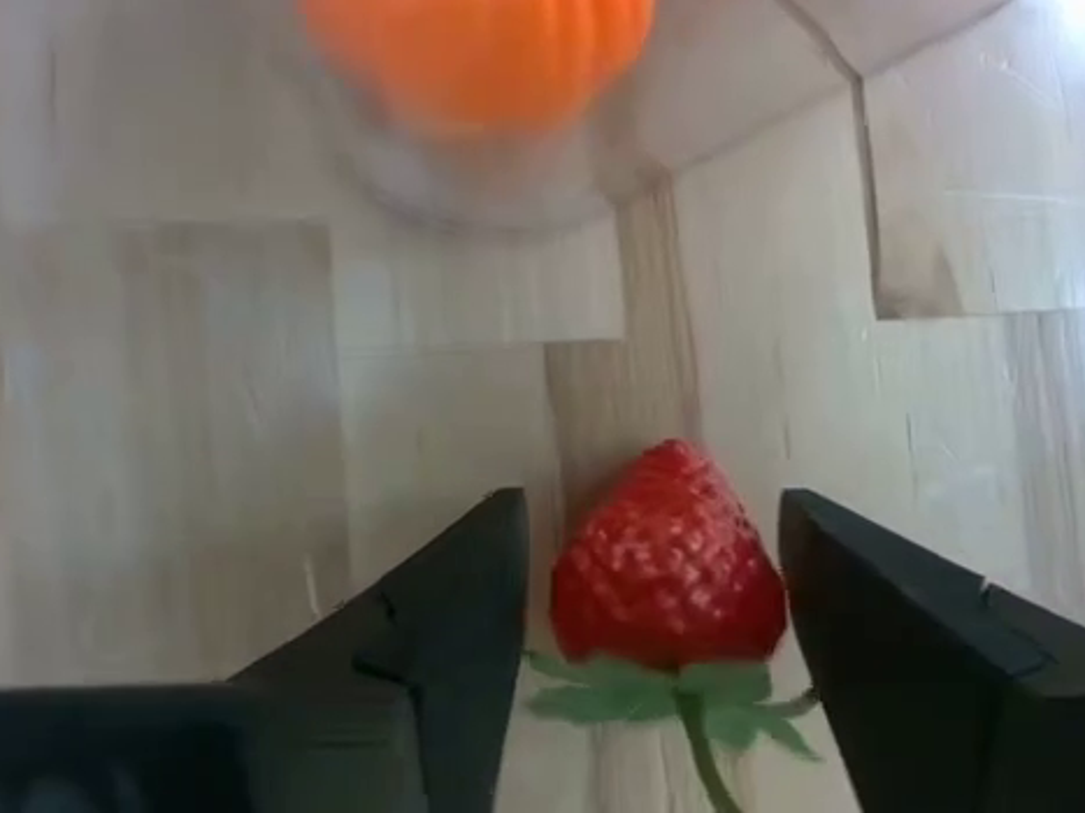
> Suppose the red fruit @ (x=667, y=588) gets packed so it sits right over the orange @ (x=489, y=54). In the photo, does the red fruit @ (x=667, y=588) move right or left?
left
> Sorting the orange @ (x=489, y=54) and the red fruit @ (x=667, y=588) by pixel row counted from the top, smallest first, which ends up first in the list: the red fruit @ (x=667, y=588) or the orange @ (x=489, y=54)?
the orange
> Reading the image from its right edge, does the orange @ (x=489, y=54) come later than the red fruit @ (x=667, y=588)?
yes
